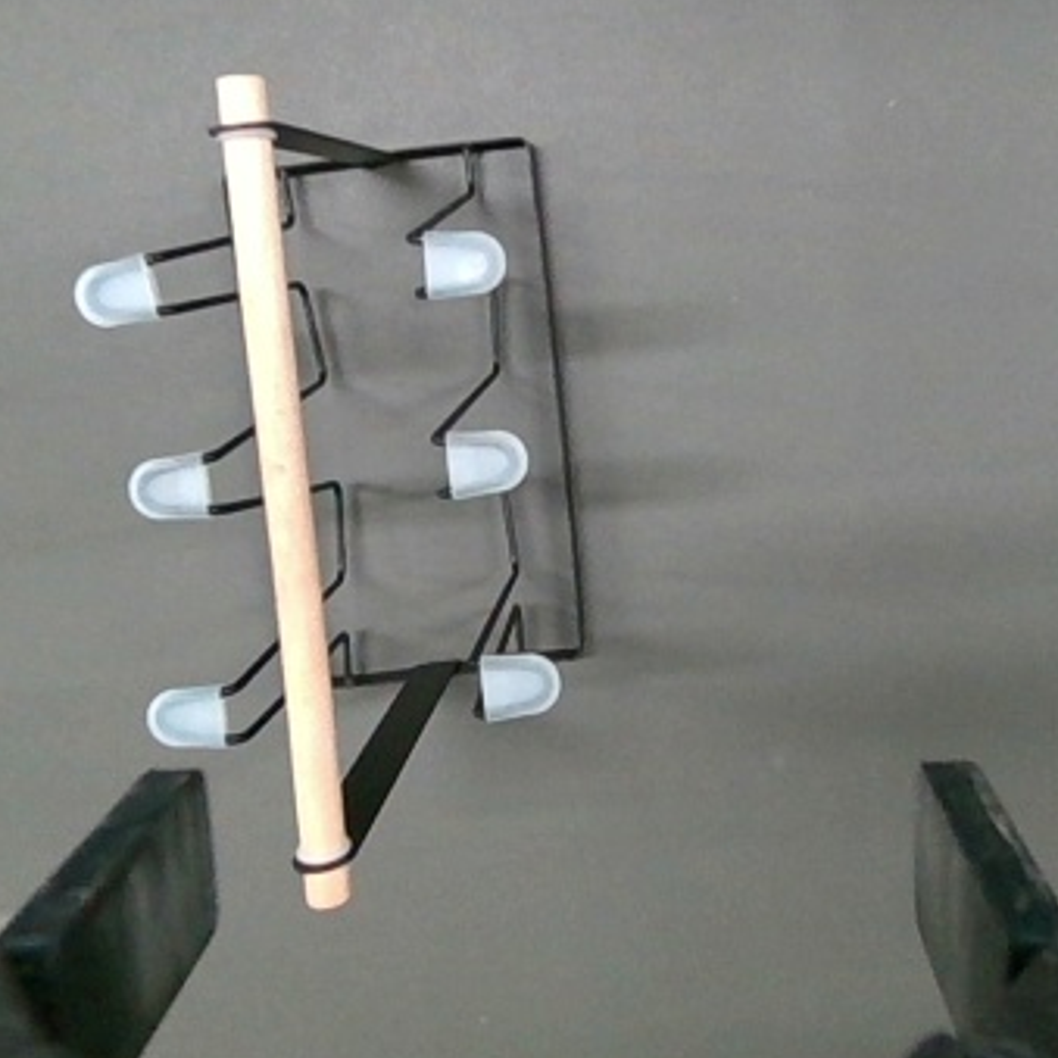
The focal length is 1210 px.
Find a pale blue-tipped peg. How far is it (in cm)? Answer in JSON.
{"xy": [117, 294], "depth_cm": 36.9}
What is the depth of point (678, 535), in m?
0.54
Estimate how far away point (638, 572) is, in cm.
53.7
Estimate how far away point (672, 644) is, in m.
0.54
